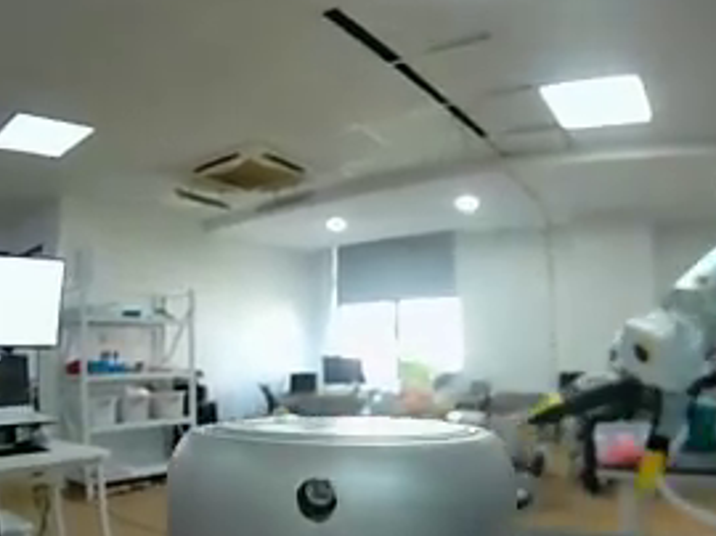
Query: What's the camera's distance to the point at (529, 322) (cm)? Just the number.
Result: 517.5
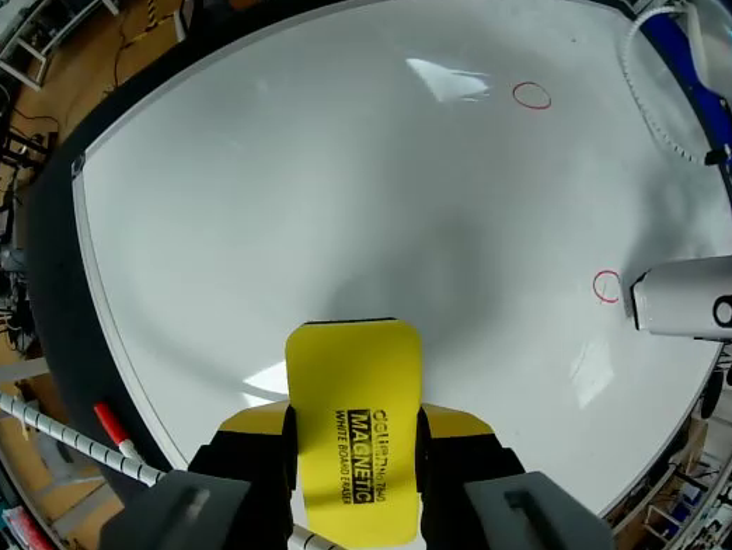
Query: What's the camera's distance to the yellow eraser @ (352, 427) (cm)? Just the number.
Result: 9.0
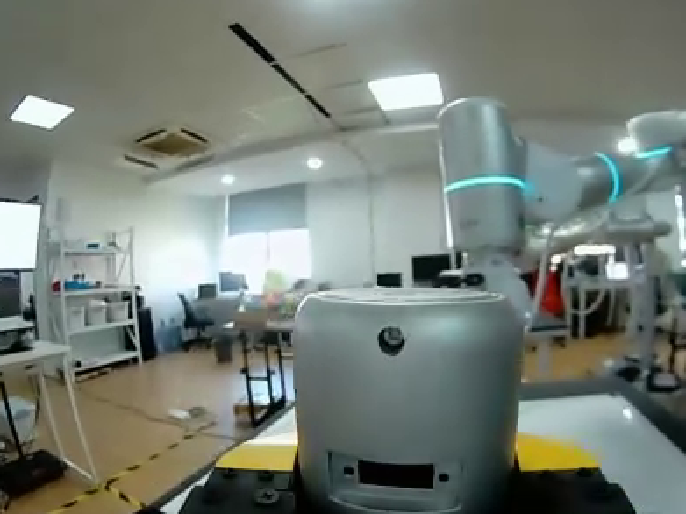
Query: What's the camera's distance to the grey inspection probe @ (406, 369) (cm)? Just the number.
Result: 6.5
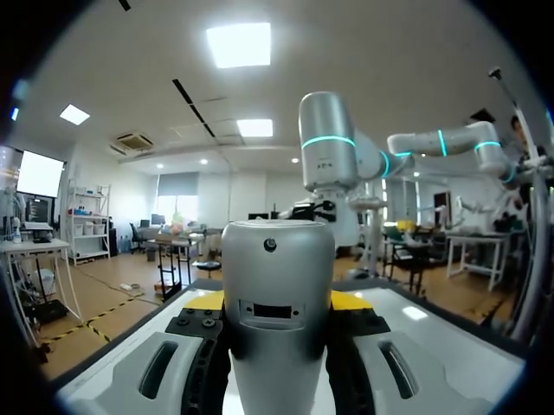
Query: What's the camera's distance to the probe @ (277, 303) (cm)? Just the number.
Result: 6.6
